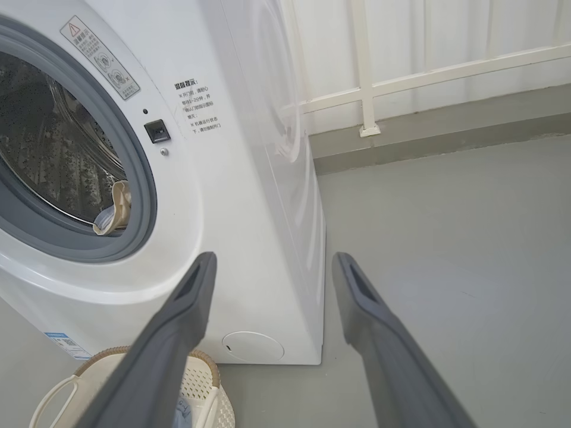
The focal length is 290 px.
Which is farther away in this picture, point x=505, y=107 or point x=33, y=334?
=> Point x=505, y=107
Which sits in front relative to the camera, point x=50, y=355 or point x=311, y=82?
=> Point x=50, y=355
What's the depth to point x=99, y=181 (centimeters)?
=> 63.1 cm
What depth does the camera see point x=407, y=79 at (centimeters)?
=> 91.4 cm
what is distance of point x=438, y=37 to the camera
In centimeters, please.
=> 85.8 cm
